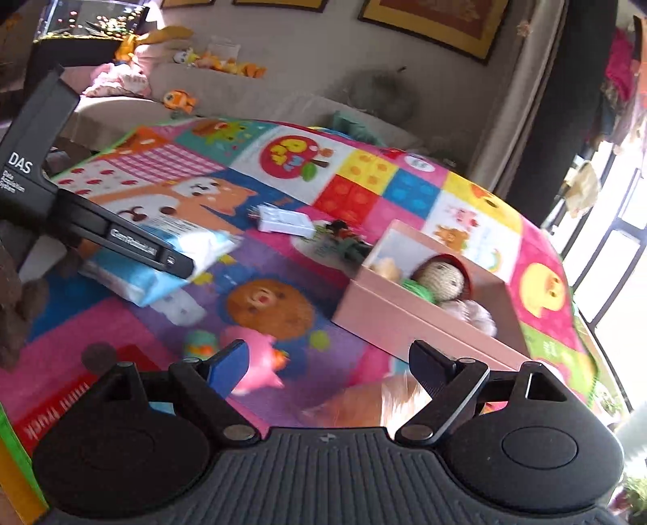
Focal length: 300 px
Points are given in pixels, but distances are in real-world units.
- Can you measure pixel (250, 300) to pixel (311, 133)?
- 49.4 centimetres
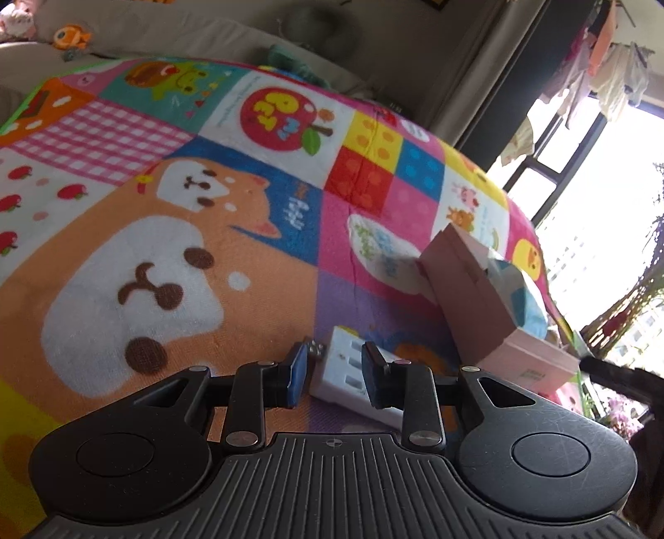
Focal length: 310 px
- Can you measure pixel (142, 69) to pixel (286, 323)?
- 48.0 centimetres
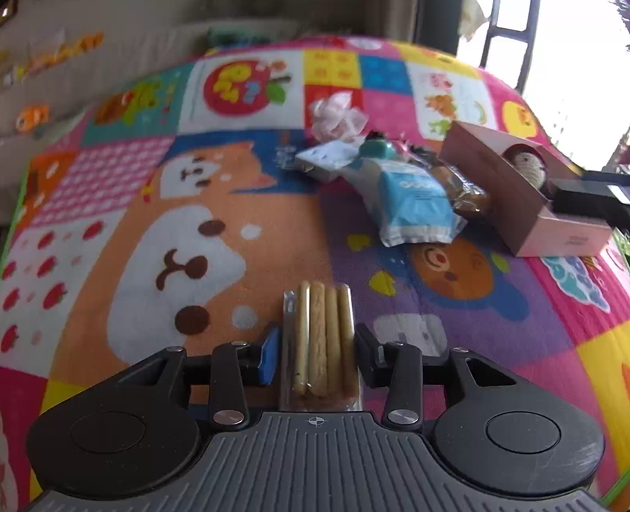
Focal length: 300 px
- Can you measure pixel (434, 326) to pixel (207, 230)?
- 18.4 centimetres
